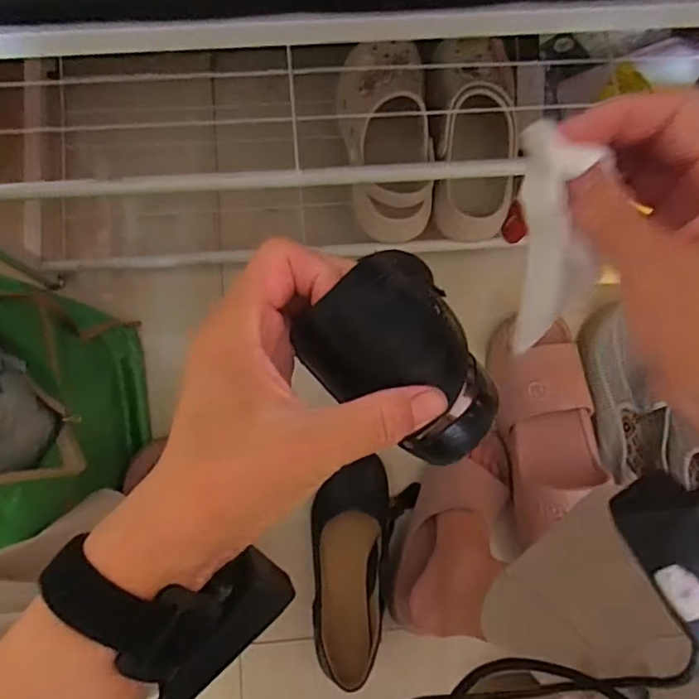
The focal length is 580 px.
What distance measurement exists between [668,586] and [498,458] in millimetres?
511

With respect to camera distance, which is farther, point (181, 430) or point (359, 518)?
point (359, 518)

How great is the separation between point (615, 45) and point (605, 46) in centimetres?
2.0

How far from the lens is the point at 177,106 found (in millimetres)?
798

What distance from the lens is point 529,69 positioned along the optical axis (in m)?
0.718

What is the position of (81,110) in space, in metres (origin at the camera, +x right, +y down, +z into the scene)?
(-0.357, -0.318, 0.770)

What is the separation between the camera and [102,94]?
77.8 cm

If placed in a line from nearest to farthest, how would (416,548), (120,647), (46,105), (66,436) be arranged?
(120,647) < (66,436) < (416,548) < (46,105)

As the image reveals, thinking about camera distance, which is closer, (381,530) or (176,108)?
(381,530)

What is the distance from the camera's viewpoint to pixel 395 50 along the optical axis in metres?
0.701

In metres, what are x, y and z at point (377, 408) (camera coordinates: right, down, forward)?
(0.011, 0.023, 0.223)

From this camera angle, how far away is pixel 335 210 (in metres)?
0.742

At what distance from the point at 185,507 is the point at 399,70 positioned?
0.631m

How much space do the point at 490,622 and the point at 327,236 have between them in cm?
47.9

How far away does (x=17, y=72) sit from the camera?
0.748 meters

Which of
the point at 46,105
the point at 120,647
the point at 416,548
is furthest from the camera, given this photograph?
the point at 46,105

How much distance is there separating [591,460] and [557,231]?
1.668ft

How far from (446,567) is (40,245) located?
1.991 feet

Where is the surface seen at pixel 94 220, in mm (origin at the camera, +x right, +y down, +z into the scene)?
(-339, -171, 767)

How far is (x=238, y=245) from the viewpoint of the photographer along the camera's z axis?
31.29 inches

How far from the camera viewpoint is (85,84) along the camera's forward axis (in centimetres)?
76.4

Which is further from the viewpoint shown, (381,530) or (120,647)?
(381,530)

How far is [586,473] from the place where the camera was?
0.675 m
